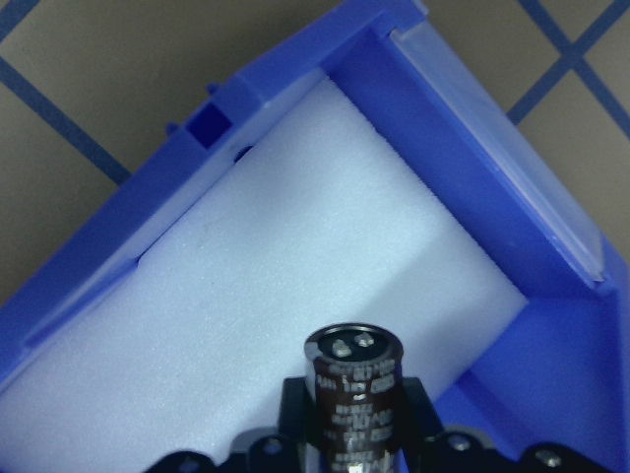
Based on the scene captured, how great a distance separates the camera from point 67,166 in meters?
0.259

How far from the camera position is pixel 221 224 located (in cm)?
26.3

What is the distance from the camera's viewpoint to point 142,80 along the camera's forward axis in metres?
0.257

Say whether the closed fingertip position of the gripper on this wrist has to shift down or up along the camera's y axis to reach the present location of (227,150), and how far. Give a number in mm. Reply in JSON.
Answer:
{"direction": "up", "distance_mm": 95}

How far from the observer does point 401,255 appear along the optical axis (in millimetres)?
285

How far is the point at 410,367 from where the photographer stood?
0.974 feet

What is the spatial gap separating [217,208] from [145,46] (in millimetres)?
99

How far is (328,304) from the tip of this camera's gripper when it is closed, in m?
0.122

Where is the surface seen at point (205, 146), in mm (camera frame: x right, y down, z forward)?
(-44, -33, 172)

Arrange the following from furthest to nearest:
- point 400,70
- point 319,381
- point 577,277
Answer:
point 577,277, point 400,70, point 319,381

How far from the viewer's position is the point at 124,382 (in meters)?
0.267

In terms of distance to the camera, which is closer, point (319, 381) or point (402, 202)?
point (319, 381)

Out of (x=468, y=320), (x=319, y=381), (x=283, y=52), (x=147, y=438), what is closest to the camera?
(x=319, y=381)

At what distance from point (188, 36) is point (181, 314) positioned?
159 millimetres

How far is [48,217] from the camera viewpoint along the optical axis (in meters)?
0.261

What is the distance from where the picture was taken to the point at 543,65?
0.289 meters

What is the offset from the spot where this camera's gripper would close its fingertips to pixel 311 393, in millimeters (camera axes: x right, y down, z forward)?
(-14, -11, -19)

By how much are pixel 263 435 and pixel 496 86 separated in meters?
0.257

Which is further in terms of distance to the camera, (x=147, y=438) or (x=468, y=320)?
(x=468, y=320)

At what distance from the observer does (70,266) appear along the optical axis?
0.586ft

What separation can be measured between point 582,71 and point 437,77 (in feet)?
0.484

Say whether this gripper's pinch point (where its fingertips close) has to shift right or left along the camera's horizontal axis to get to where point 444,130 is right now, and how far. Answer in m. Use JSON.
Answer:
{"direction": "right", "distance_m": 0.050}

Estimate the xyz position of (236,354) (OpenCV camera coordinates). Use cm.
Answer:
(-5.1, 7.3, 27.5)

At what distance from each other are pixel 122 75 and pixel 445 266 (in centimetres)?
22.3

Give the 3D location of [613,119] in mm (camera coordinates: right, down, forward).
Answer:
(195, -76, 301)

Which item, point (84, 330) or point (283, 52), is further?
point (84, 330)

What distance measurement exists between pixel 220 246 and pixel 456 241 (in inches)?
5.77
